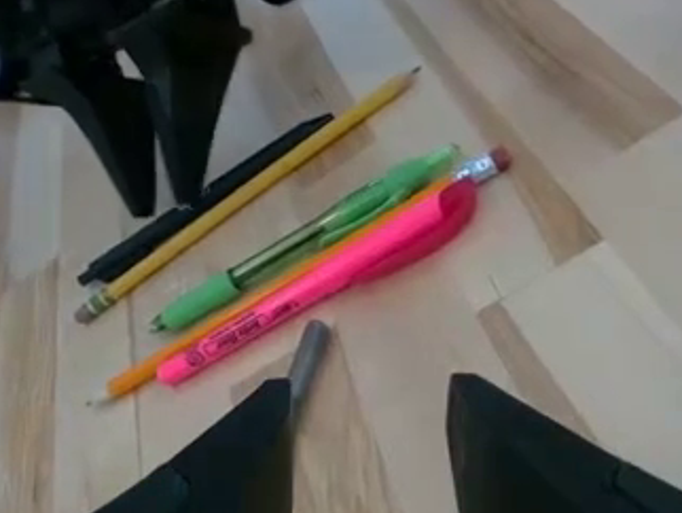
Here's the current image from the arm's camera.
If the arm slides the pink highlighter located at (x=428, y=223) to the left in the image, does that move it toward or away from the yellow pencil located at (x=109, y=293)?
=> toward
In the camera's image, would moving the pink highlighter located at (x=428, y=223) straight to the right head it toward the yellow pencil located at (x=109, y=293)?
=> no
